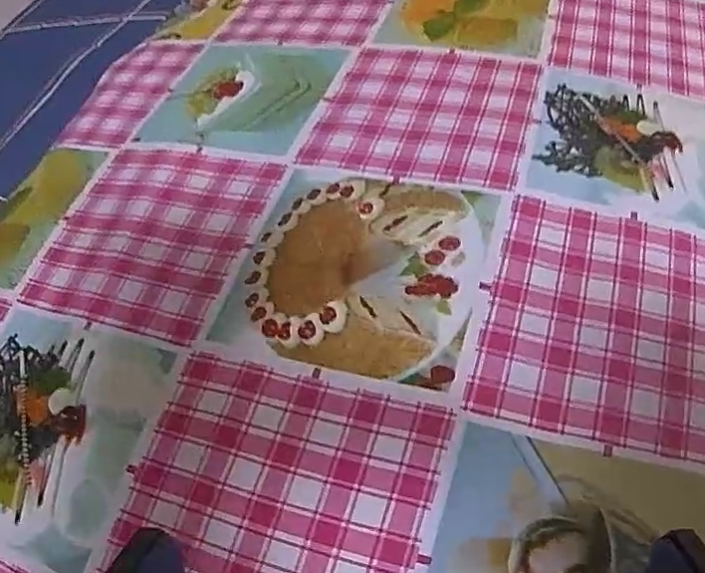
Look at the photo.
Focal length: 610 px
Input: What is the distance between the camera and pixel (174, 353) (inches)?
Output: 11.0 inches
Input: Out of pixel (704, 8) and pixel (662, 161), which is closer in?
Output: pixel (662, 161)
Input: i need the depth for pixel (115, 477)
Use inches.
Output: 9.6 inches
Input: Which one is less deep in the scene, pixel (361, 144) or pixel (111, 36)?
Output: pixel (361, 144)
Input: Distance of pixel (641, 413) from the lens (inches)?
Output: 9.0 inches
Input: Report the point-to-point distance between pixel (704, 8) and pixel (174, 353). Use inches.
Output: 17.7 inches
